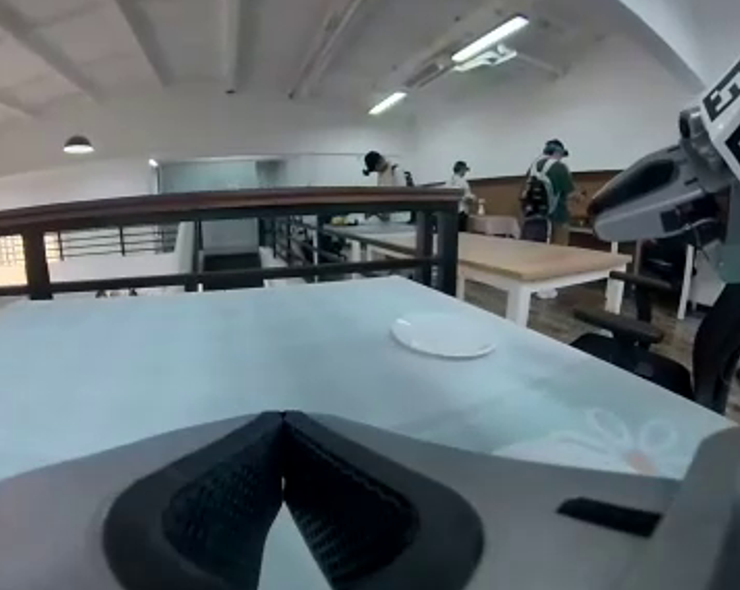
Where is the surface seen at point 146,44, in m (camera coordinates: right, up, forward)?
(-3.026, 3.691, 2.915)

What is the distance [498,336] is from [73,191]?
6430 millimetres

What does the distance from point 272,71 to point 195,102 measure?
4.964 feet

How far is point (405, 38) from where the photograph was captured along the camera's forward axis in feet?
12.662

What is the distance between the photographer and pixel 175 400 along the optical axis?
27.0 cm

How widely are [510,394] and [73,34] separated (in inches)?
214.91

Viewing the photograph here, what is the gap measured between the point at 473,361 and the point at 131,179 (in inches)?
235.76

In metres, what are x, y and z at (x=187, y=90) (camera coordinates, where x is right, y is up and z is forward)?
(-3.032, 3.657, 4.181)

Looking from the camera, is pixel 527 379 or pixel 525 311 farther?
pixel 525 311

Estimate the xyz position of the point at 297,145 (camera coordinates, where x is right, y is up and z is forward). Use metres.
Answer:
(-1.237, 2.762, 5.295)

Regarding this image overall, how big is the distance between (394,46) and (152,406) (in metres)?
5.512

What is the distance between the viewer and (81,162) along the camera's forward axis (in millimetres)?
3647

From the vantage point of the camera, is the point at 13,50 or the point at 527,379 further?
the point at 13,50

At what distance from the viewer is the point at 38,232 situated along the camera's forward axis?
51.0 cm

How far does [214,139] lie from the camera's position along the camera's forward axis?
4.644 meters

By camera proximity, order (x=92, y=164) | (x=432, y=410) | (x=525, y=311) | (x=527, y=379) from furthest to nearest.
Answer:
(x=92, y=164) > (x=525, y=311) > (x=527, y=379) > (x=432, y=410)

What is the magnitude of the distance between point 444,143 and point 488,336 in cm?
628.9

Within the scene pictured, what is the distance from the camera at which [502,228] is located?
4.983 meters

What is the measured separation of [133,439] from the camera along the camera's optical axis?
0.206 m

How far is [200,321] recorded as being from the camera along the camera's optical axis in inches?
18.41

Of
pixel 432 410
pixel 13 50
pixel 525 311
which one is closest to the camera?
pixel 432 410

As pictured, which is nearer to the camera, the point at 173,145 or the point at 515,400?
the point at 515,400

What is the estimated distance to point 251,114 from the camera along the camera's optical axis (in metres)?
4.799
